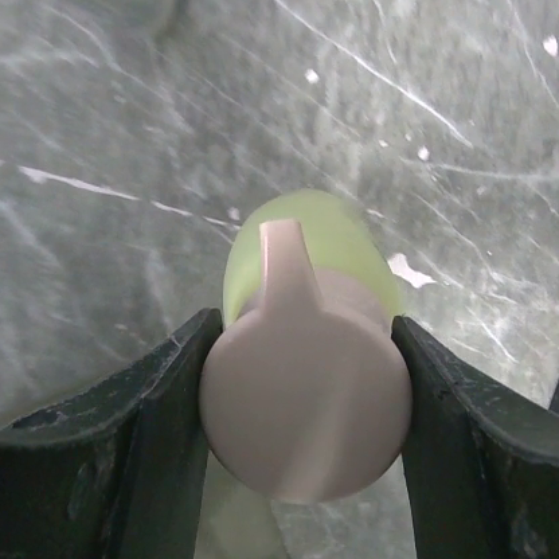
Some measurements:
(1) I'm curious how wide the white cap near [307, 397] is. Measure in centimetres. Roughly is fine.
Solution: roughly 5 cm
